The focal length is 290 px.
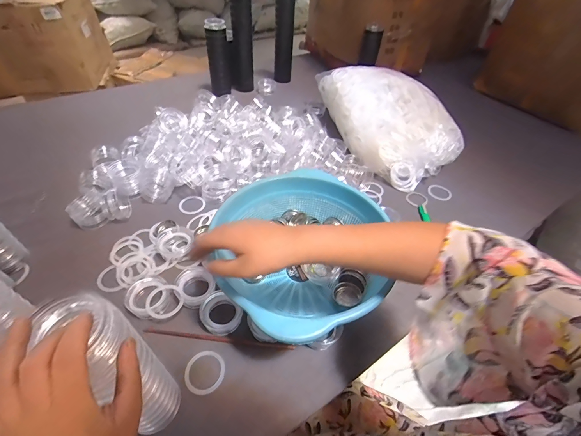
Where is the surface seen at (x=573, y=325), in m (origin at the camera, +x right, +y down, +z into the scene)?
(0.204, 0.077, 0.212)

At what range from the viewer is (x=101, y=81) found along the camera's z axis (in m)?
1.83

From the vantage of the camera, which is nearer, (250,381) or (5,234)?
(250,381)

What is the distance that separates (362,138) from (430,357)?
599 mm

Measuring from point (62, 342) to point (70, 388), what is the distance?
0.03 m

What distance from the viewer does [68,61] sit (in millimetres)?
1619

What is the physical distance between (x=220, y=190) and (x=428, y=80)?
1.24 metres

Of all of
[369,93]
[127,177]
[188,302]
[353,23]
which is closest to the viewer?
[188,302]

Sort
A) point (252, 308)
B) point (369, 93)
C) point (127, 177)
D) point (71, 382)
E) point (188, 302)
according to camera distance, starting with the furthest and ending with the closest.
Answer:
point (369, 93)
point (127, 177)
point (188, 302)
point (252, 308)
point (71, 382)

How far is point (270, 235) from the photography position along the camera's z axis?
0.32 m

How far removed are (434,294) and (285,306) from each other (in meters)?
0.24

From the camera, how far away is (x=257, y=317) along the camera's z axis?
13.85 inches

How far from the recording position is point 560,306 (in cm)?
22.4

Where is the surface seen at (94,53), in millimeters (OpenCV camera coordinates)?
(-1181, -995, 1777)

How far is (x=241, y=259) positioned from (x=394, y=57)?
1.20 meters

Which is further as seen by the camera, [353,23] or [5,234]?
[353,23]

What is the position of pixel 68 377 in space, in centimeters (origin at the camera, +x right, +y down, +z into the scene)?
(-14.8, 10.7, 19.7)

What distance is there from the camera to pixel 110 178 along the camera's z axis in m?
0.66

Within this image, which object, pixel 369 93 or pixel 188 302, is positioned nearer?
pixel 188 302

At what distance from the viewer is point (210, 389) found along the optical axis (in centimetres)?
42.2

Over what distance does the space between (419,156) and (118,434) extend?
78.4cm

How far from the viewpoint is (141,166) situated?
682mm

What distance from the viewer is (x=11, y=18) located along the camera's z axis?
1436 millimetres
